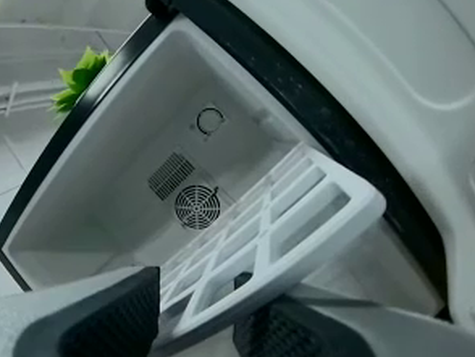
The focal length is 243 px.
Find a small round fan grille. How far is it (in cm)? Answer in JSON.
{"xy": [198, 209], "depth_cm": 43.0}
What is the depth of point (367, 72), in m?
0.105
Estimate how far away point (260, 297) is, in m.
0.083
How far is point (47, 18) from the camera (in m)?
2.474
